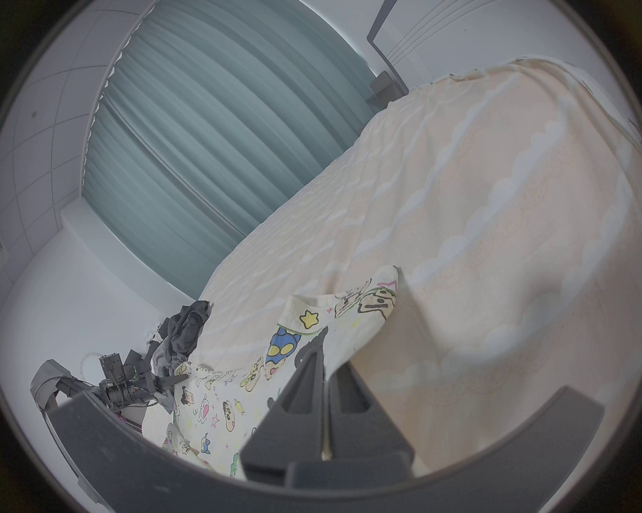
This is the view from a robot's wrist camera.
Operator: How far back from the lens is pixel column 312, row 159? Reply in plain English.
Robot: From the look of it, pixel column 312, row 159 is 121.7 cm from the camera.
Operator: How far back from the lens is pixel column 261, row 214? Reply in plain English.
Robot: From the look of it, pixel column 261, row 214 is 148.6 cm from the camera.
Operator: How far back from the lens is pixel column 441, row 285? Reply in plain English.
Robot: From the look of it, pixel column 441, row 285 is 11.4 cm from the camera.
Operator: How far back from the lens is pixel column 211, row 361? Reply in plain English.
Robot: From the look of it, pixel column 211, row 361 is 33.8 cm from the camera.
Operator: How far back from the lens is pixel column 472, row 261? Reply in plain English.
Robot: From the look of it, pixel column 472, row 261 is 9.8 cm from the camera.
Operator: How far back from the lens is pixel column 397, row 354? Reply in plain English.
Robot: From the look of it, pixel column 397, row 354 is 11.4 cm from the camera.
